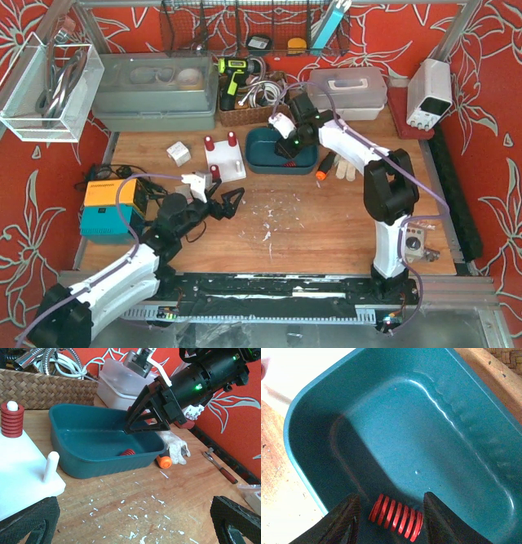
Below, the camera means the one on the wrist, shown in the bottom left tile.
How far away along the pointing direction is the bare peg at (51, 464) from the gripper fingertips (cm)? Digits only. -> 10.7
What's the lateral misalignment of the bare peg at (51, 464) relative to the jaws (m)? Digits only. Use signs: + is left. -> 0.110
